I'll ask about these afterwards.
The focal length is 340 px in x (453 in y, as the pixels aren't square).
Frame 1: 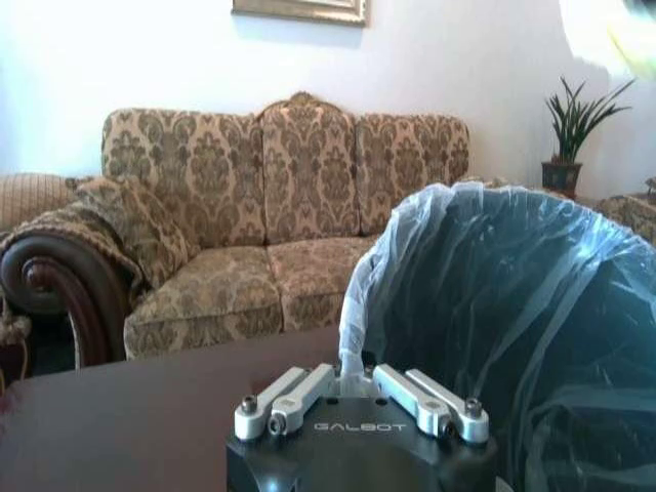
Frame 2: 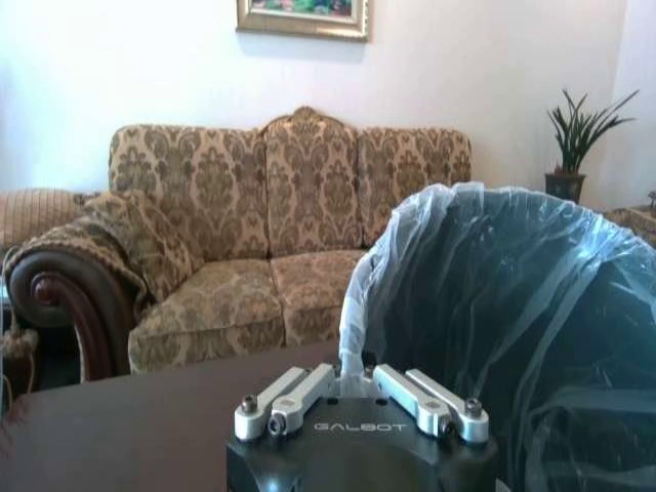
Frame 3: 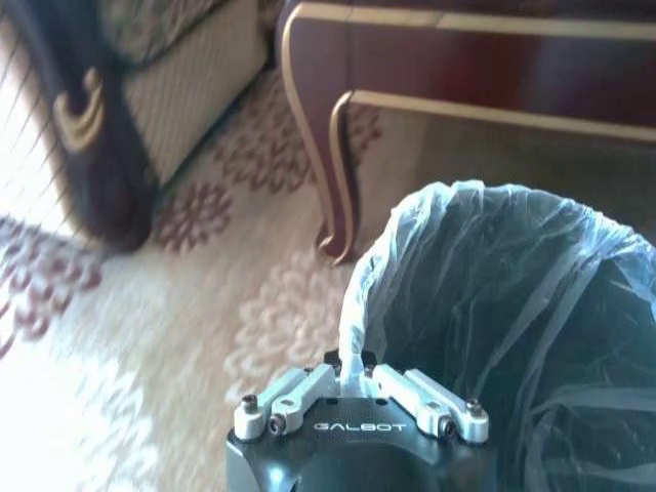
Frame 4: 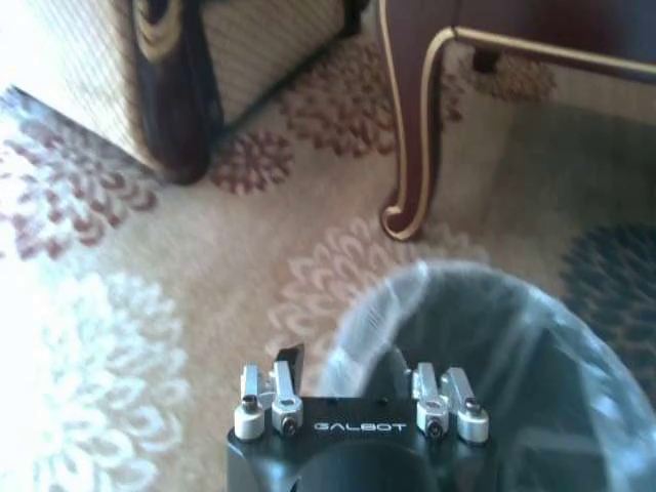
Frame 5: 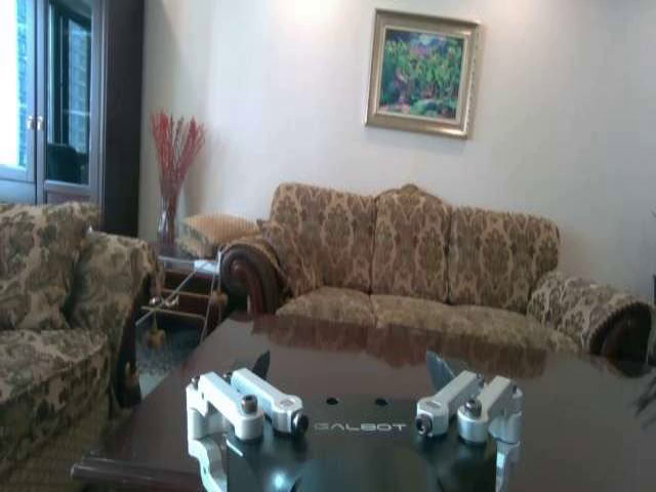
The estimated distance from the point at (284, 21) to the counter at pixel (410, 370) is 233 centimetres.
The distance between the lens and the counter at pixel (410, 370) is 101 centimetres.
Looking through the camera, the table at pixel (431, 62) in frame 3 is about 49 centimetres away.
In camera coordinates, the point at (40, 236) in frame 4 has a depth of 74 centimetres.
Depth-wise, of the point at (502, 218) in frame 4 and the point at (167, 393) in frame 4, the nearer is the point at (167, 393) in frame 4.
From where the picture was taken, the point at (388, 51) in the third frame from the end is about 50 centimetres away.
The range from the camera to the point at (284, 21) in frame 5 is 259 centimetres.
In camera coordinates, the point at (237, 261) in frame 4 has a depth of 68 centimetres.
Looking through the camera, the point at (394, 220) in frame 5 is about 235 centimetres away.
